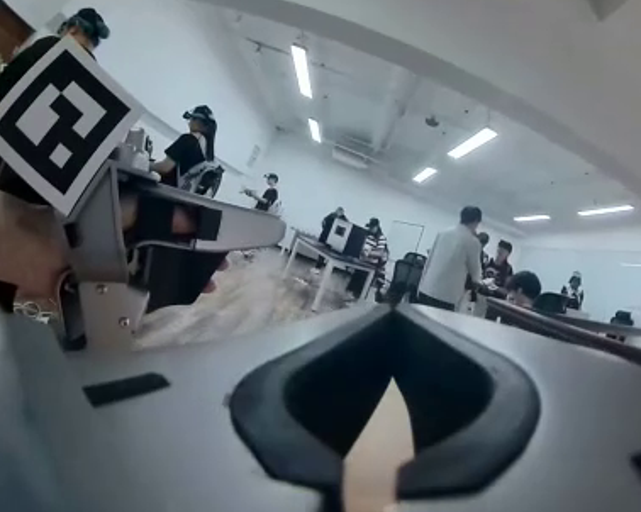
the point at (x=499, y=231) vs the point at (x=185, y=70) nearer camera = The point at (x=185, y=70)
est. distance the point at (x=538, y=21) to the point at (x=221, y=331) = 333 centimetres
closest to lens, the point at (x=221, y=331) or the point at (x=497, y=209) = The point at (x=221, y=331)
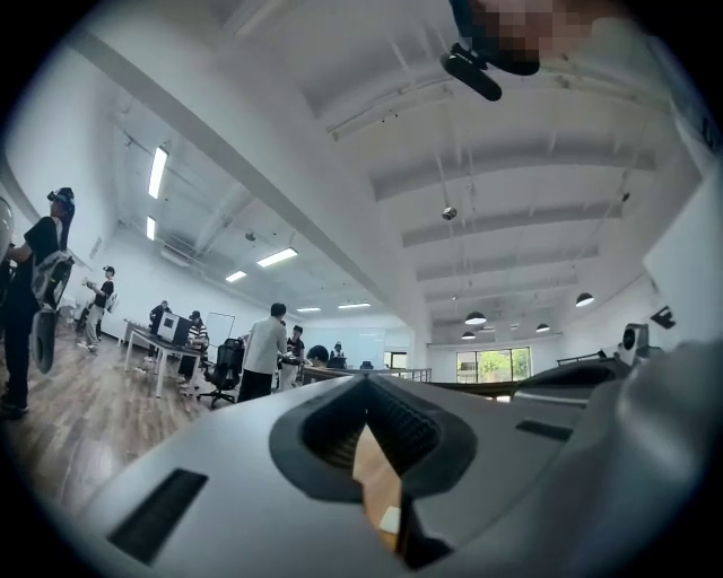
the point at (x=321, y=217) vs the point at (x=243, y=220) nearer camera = The point at (x=321, y=217)
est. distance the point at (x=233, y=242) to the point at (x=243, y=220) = 97 centimetres
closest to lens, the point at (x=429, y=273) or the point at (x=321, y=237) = The point at (x=321, y=237)
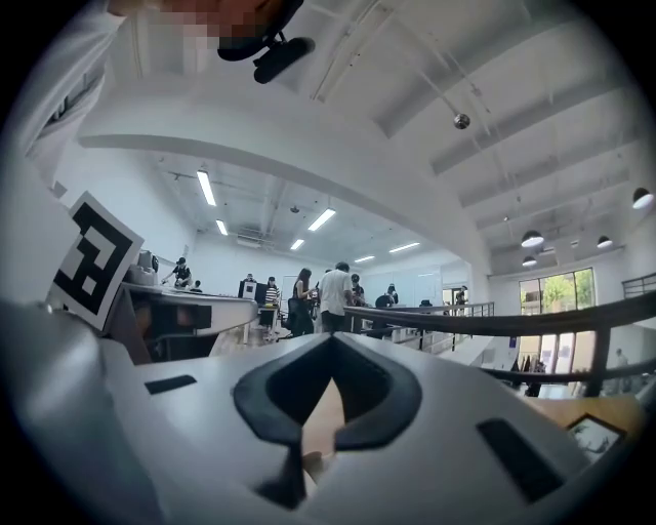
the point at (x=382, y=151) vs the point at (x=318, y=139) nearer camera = The point at (x=318, y=139)
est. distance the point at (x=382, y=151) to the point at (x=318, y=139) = 100 centimetres
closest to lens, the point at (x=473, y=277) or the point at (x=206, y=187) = The point at (x=206, y=187)
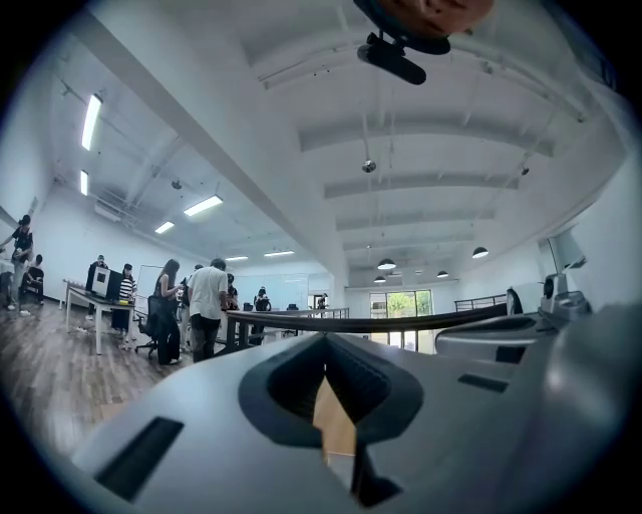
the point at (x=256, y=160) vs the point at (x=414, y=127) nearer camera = The point at (x=256, y=160)
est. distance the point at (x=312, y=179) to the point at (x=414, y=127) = 197 centimetres
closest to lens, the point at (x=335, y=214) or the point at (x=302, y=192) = The point at (x=302, y=192)
